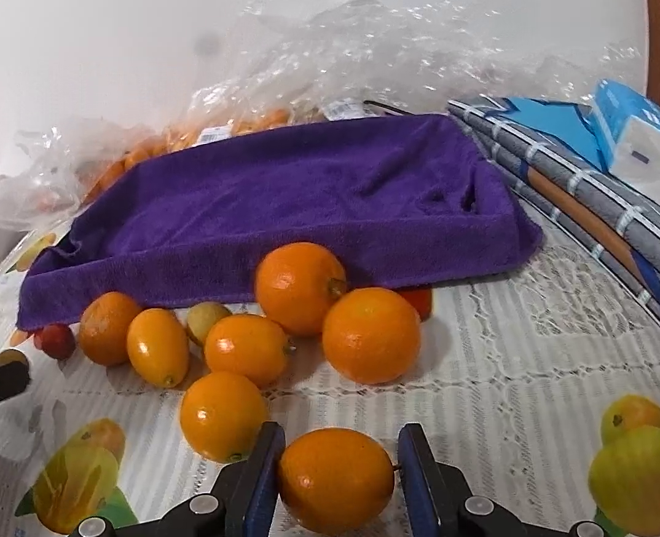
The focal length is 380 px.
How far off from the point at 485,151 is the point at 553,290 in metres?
0.16

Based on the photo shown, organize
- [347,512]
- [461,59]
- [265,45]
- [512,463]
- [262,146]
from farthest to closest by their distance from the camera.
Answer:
[265,45] → [461,59] → [262,146] → [512,463] → [347,512]

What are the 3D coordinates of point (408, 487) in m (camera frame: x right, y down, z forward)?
(0.022, 0.059, 0.089)

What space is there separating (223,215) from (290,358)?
16.1 centimetres

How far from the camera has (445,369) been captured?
0.15 m

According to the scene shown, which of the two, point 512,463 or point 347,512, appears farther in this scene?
point 512,463

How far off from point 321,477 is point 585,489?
0.317 ft

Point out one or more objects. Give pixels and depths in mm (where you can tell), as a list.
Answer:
- blue tissue pack (648, 147)
- orange (336, 480): 86 mm

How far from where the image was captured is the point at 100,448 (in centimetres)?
14.0

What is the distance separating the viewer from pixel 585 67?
39.4 centimetres

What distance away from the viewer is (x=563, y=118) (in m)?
0.30

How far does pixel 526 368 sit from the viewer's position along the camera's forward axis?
143 millimetres

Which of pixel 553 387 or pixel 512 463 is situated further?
pixel 553 387

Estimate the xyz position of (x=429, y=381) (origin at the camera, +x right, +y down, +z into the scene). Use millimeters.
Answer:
(41, 46, 147)

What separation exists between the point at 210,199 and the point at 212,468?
246 mm

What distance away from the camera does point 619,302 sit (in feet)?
0.53

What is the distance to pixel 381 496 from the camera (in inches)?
3.47

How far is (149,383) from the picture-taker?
0.556 feet
